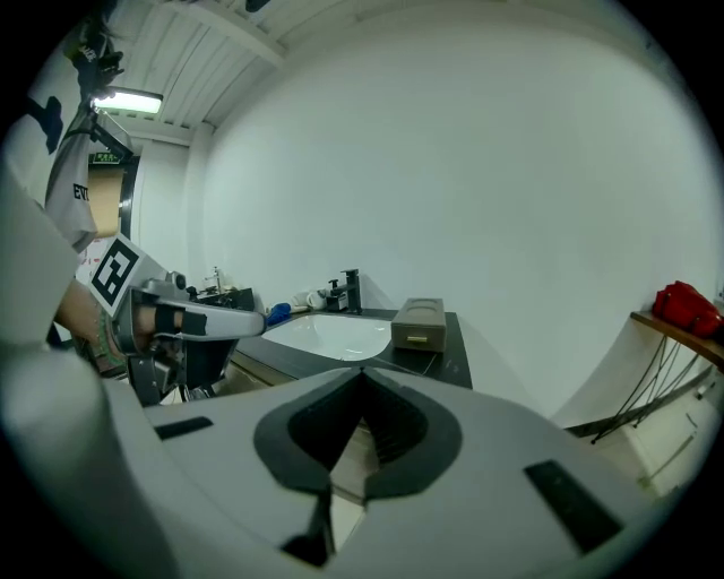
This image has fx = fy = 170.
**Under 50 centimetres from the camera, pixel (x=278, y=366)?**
yep

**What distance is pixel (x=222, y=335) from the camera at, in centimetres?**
The camera is separated from pixel (x=222, y=335) by 12.5 centimetres.

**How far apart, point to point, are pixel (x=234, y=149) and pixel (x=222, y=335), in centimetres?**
Taking depth into account, pixel (x=234, y=149) and pixel (x=222, y=335) are 184.5 centimetres apart.

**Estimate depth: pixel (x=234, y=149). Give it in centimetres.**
The camera sees pixel (x=234, y=149) at a depth of 104.0 centimetres.

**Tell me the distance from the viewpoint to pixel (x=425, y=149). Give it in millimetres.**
In this image, the depth of pixel (x=425, y=149) is roughly 539 millimetres.

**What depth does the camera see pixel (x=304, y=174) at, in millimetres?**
Pixel (x=304, y=174) is at a depth of 771 millimetres.

